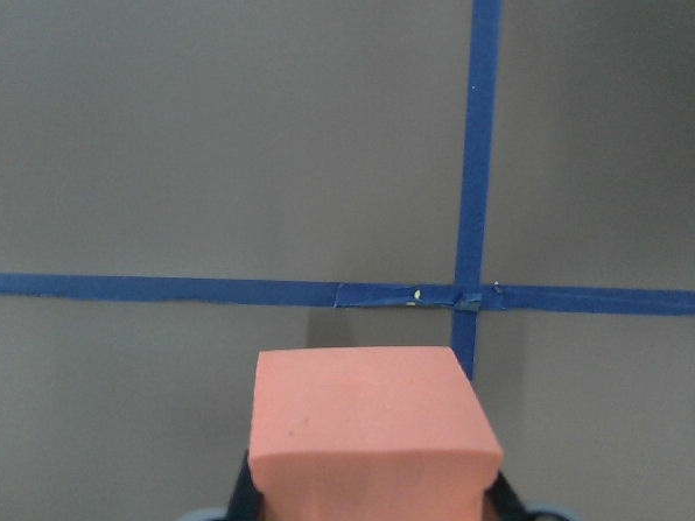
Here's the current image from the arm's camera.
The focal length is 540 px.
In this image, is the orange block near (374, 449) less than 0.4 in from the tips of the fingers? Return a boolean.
False
